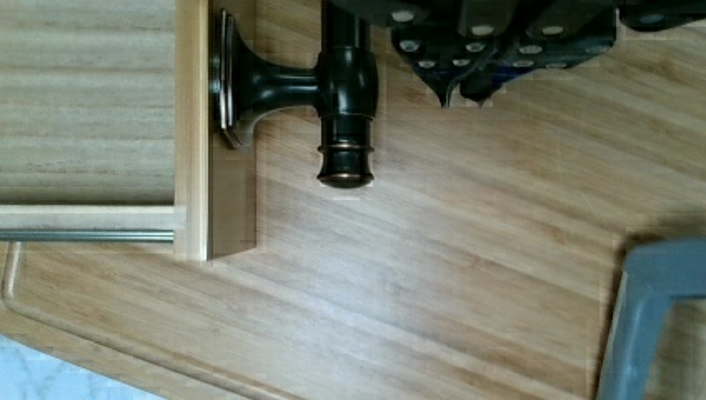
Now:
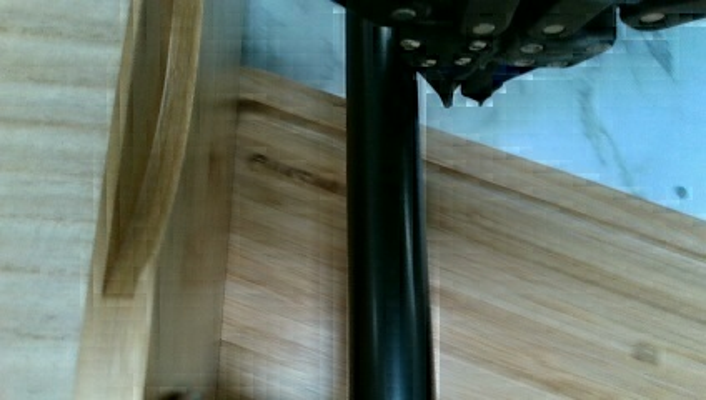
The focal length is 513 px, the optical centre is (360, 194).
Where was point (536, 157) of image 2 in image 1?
out of view
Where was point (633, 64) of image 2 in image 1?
out of view
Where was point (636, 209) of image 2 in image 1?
out of view
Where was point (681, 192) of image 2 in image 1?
out of view
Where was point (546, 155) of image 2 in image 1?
out of view
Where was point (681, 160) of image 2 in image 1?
out of view
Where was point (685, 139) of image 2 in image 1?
out of view
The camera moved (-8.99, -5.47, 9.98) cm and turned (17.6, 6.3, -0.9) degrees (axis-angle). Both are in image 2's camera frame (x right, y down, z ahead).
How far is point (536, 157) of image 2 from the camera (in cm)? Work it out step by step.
Match in image 1: out of view, so can't triangulate
Depth by eye ≈ 23.0 cm
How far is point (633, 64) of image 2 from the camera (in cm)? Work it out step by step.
Match in image 1: out of view, so can't triangulate
Depth by eye ≈ 25.4 cm
